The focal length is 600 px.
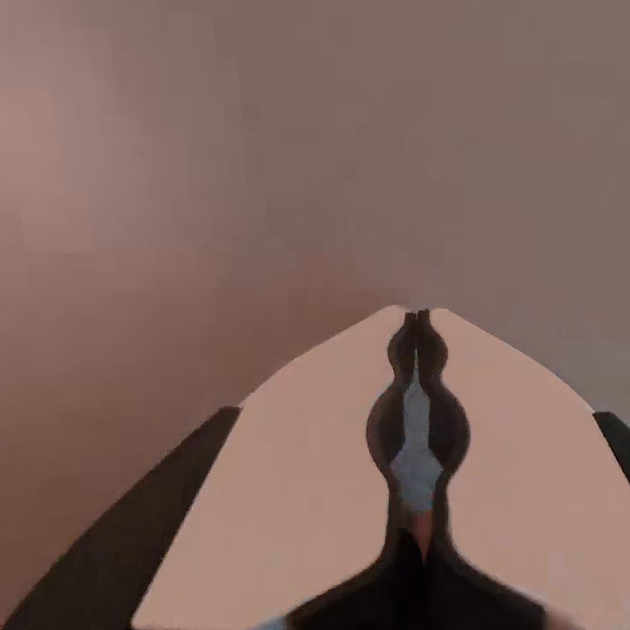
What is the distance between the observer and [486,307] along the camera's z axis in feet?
0.479

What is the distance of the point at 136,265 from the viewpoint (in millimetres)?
151

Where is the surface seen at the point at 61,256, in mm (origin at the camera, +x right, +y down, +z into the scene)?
(-57, -13, 152)

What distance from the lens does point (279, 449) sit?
0.291ft

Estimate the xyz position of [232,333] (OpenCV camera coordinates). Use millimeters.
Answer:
(-18, 5, 146)

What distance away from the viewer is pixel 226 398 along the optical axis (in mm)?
141

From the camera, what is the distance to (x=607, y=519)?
0.070 metres

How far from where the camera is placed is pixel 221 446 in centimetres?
9.1

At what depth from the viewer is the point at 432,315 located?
11.9 centimetres

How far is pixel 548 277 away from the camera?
5.82 inches

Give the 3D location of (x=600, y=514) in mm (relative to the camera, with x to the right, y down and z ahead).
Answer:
(37, 26, 71)

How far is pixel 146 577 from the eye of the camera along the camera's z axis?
72 millimetres
